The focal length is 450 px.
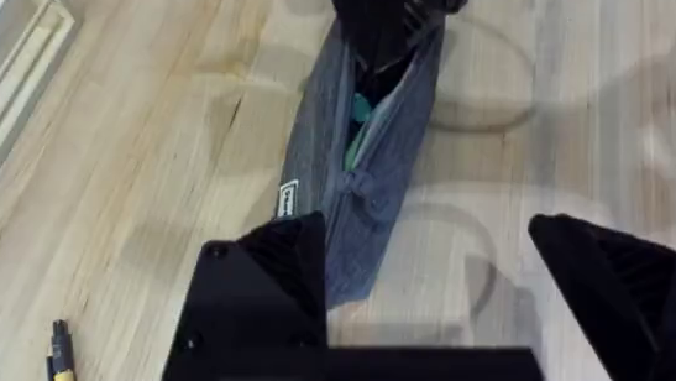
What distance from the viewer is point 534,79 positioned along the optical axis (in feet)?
1.219

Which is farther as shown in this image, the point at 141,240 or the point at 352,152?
the point at 141,240

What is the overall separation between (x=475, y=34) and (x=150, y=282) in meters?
0.327

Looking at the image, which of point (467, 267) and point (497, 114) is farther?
point (497, 114)

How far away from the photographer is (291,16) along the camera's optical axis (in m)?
0.396

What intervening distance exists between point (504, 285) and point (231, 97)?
251 millimetres

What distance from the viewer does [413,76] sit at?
269 mm

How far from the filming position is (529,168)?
1.120 feet

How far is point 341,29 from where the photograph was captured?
0.272 meters

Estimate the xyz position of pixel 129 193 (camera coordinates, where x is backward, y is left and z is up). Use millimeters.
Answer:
(-333, 156, -2)

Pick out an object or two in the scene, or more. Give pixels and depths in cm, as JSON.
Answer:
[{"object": "yellow pen", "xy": [61, 371], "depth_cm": 27.8}]

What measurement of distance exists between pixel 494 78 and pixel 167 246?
0.288 meters

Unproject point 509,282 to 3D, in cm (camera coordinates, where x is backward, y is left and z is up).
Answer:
(-31.0, -11.7, -6.3)

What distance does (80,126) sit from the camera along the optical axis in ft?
1.163

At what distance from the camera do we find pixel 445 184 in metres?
0.336

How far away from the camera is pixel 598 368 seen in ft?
0.950

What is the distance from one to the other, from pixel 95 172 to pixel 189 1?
176mm

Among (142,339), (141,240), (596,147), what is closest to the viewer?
(142,339)
